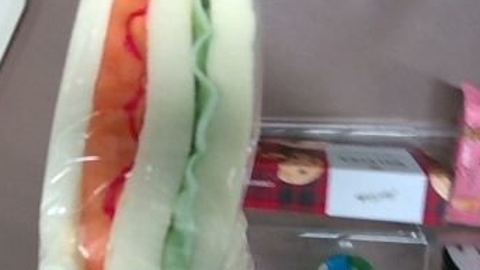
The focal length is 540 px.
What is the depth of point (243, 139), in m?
0.128
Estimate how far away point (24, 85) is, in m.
0.581
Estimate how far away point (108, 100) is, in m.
0.133
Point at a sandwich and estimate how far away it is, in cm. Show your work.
Location: (150, 168)
Opposite edges: (50, 143), (251, 162)
Apparent size = sqrt((251 - 50)^2 + (162 - 143)^2) = 202 px
True size ≈ 4.8 cm
Distance = focal length * true size / apparent size = 540 * 4.8 / 202 = 12.8 cm
